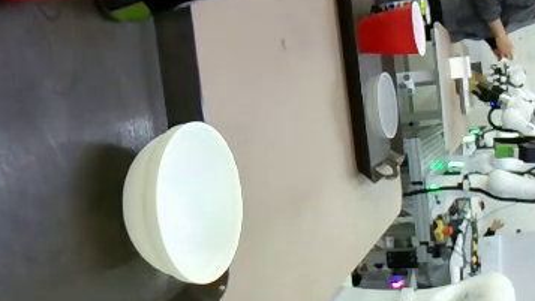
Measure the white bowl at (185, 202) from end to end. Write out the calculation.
Actual size ≈ 10.2 cm
Edge pixels: (182, 125), (182, 280)
Size in the image = 280 - 125 = 155 px
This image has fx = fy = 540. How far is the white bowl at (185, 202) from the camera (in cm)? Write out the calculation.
Distance from the camera = focal length · actual size / size in the image = 540 · 10.2 / 155 = 35.5 cm
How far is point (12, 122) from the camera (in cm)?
27.9
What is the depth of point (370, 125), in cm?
92.2
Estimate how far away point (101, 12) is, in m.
0.347
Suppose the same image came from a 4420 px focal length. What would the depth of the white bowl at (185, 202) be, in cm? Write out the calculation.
Distance from the camera = focal length · actual size / size in the image = 4420 · 10.2 / 155 = 290.9 cm
